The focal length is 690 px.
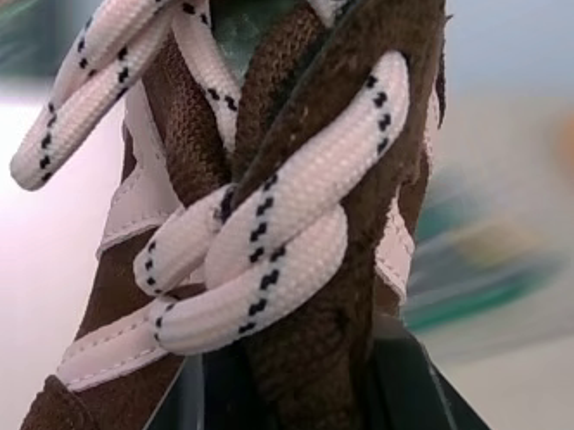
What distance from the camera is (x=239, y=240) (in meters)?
0.064

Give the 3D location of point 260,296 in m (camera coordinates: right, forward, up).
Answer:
(-0.003, 0.062, -0.007)

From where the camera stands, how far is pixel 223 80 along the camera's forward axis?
3.17 inches

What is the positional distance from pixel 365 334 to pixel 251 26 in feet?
0.124

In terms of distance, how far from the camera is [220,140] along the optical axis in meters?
0.081

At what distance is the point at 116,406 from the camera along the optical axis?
0.290 ft

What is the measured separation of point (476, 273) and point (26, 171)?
0.328 meters

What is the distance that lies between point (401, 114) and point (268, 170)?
14 mm

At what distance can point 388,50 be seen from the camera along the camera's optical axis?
0.224 feet

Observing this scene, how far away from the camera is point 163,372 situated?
8.4 centimetres

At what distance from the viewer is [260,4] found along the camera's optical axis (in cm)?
8.0

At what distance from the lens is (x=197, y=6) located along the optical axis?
0.267 ft

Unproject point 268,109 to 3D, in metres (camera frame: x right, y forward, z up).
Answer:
(-0.002, 0.071, 0.011)

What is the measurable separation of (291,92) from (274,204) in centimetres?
1.2

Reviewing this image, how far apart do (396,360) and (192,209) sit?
0.089 ft

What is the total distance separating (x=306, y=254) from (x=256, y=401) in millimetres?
16

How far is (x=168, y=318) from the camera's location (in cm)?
6.8

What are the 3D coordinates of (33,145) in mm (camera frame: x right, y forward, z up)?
(-32, 86, 9)
